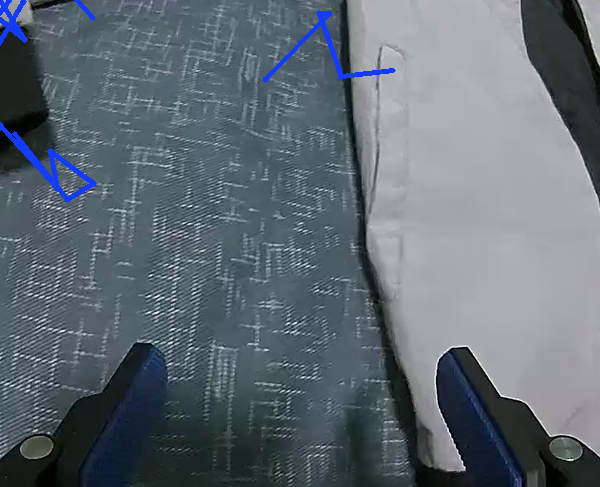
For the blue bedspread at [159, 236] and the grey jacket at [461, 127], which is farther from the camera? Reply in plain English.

As for the blue bedspread at [159, 236] and the grey jacket at [461, 127], the farther away is the grey jacket.

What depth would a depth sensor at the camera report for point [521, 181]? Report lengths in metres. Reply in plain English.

Along the camera's viewing axis, point [521, 181] is 0.245 m out.

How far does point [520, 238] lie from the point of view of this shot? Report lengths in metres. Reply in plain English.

Point [520, 238] is at a depth of 0.227 m.

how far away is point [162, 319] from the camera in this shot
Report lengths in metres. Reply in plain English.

Looking through the camera, point [162, 319] is about 0.174 m away.

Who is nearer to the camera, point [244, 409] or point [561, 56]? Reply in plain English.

Of point [244, 409] and point [561, 56], the shallower in depth is point [244, 409].

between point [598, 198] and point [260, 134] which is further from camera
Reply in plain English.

Comparing how far point [598, 198] and point [260, 134] are from the camera, the farther is point [598, 198].

